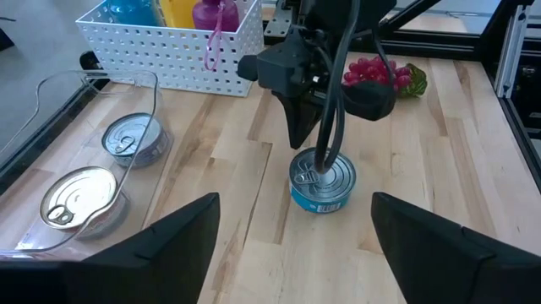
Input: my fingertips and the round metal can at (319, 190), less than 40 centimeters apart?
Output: Yes.
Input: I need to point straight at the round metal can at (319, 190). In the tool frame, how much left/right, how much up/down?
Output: 4.6 centimeters right, 9.9 centimeters down.
